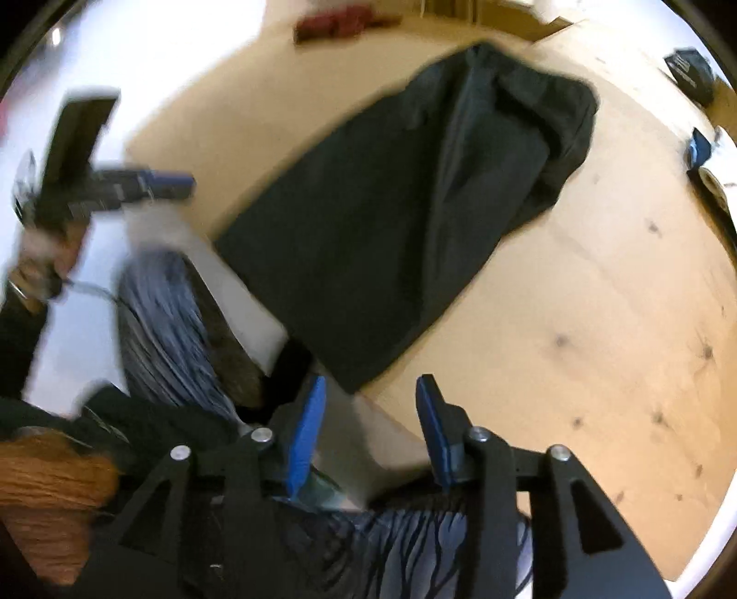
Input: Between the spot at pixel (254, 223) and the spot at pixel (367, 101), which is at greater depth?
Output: spot at pixel (367, 101)
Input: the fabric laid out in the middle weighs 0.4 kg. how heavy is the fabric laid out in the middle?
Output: it weighs 0.4 kg.
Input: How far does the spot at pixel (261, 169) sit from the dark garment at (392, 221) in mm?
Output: 147
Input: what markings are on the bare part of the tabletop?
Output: dark knots and faint grain
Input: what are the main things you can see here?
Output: black cloth, wooden table, gripper fingers, someone's hand
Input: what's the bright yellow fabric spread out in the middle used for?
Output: the fabric spread out in the middle is black, not yellow, and its use isn't clear.
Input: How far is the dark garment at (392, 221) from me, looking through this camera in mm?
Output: 193
